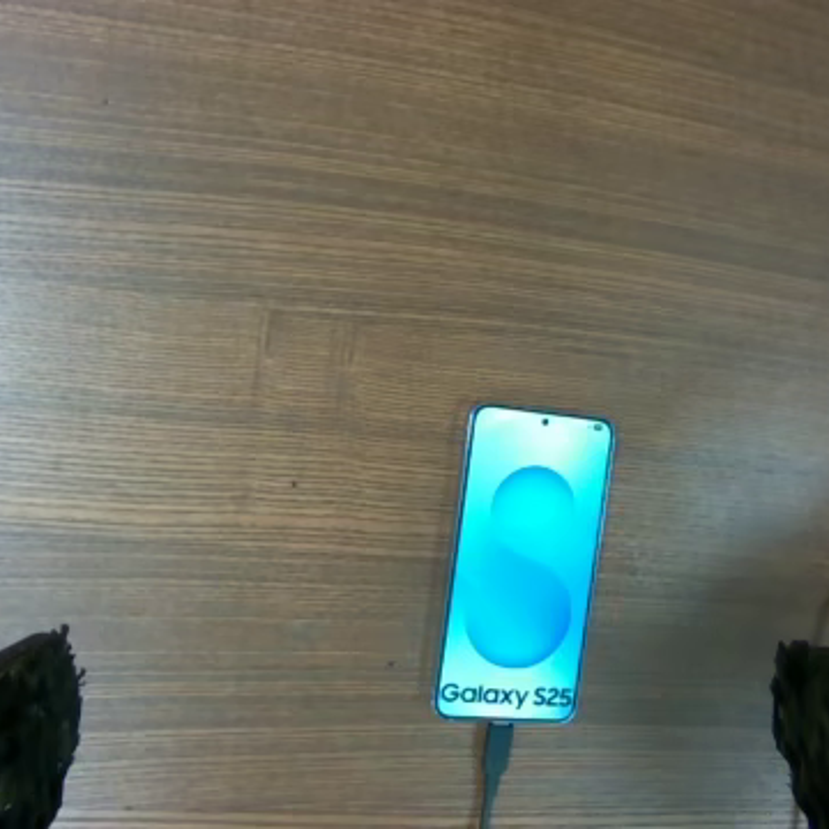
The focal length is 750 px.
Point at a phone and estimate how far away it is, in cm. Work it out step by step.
Location: (540, 452)
Edges: (504, 720), (544, 414)
Span in the image = √((544 - 504)² + (720 - 414)²) = 309 px
Real span ≈ 14.4 cm
Depth = focal length × real span / span in the image = 750 × 14.4 / 309 = 35.0 cm
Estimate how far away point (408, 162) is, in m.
0.333
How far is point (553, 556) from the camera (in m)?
0.348
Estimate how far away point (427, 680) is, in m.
0.346
